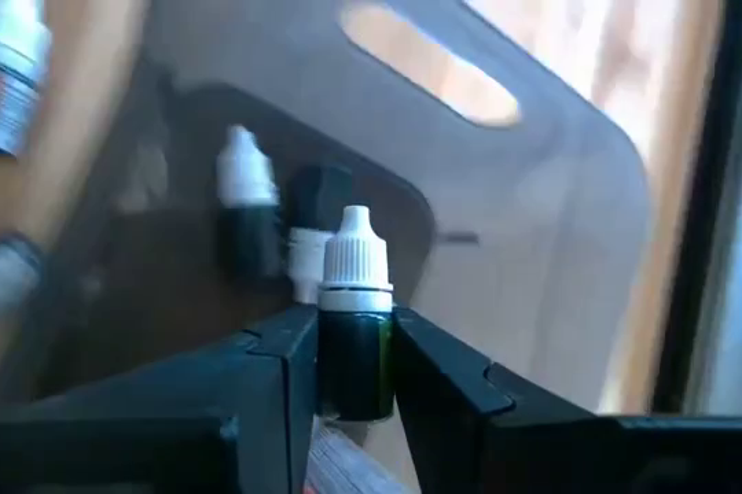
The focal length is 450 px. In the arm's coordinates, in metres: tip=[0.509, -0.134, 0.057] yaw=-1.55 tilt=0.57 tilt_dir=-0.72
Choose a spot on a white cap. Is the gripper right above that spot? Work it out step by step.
White cap: at (356, 261)
Going straight down, the gripper lands at: (285, 306)
Error right in the image ≈ -0.007 m (measured in the arm's xy plane; from this camera angle, the point appears right of the landing spot)
Error up in the image ≈ 0.014 m
Image right, in the arm's axes = (cos(yaw), sin(yaw)) = (cos(-1.55), sin(-1.55)) = (0.021, -1.000)
Image up, in the arm's axes = (-sin(yaw), cos(yaw)) = (1.000, 0.021)
Move = error right · image right + error up · image up = -0.007 · (0.021, -1.000) + 0.014 · (1.000, 0.021) = (0.014, 0.007) m
Target = tip + move = (0.509, -0.134) + (0.014, 0.007) = (0.523, -0.127) m
Length of the move = √(0.014² + 0.007²) = 0.016 m
Lined up (within 0.02 m)? 0.016 < 0.02, so yes
